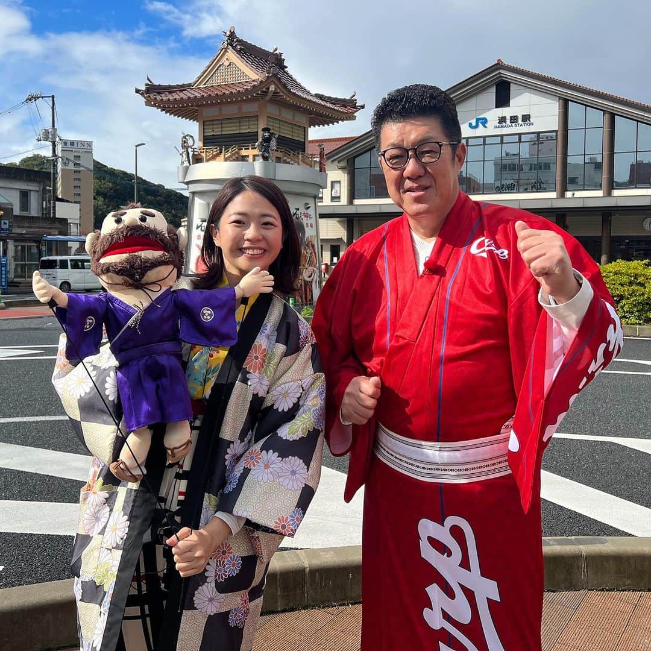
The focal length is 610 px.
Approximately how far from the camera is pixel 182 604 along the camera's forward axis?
64.4 inches

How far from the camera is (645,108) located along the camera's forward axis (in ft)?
71.1

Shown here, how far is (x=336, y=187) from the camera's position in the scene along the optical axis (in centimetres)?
2875

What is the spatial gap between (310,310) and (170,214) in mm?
21757

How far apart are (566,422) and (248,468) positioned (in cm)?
525

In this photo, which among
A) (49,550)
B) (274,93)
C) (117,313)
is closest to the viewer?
(117,313)

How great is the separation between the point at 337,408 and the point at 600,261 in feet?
81.4

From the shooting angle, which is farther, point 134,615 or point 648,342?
point 648,342

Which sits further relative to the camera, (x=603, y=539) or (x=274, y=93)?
(x=274, y=93)

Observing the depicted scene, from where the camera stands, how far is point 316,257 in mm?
15461

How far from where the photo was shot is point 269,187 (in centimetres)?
184

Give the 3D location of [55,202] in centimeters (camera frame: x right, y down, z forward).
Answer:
(-1546, -707, 3519)

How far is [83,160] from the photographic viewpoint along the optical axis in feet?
149

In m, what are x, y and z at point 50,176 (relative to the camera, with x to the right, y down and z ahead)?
(-15.83, -8.58, 35.31)

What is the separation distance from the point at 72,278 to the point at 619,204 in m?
22.4

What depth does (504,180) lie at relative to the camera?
2544 cm

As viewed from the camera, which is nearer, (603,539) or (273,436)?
(273,436)

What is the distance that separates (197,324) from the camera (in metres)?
1.66

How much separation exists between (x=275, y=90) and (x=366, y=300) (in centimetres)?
1699

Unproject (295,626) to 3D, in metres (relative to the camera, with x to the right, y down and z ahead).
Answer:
(-0.13, 1.29, 2.64)

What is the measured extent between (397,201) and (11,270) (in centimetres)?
3223

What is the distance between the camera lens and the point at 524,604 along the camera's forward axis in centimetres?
174

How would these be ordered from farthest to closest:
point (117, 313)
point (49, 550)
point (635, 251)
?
point (635, 251)
point (49, 550)
point (117, 313)
